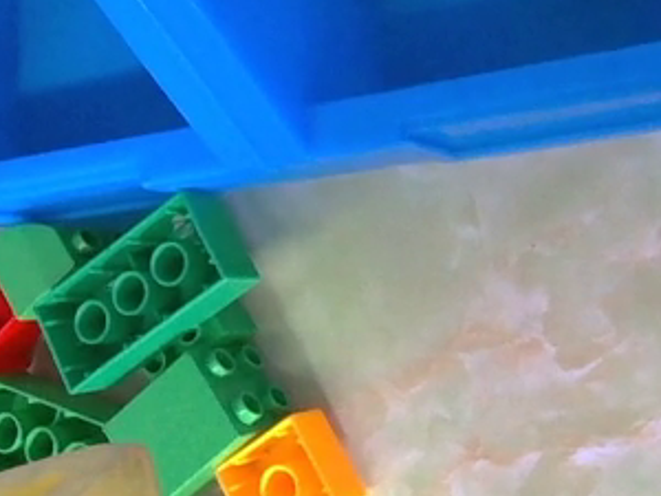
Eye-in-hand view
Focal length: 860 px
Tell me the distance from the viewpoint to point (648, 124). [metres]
roughly 0.219 metres
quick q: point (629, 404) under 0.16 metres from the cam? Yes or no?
no
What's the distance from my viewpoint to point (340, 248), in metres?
roughly 0.290 metres
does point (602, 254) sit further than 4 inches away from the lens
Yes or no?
yes
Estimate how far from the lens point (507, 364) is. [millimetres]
roughly 262 millimetres
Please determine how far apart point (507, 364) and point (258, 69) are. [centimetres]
roughly 11.6 centimetres
